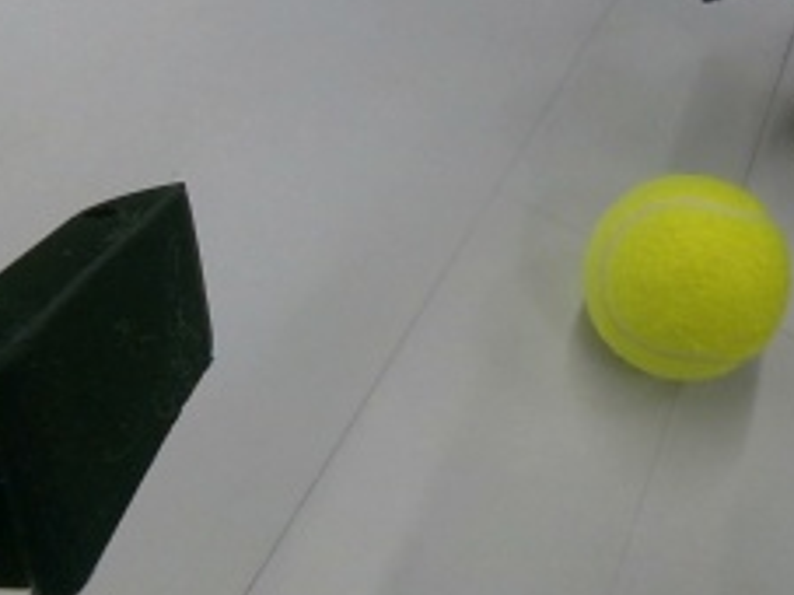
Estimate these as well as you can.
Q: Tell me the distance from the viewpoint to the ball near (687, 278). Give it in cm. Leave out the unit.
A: 21.9
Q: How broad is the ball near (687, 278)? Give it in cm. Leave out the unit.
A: 6.2
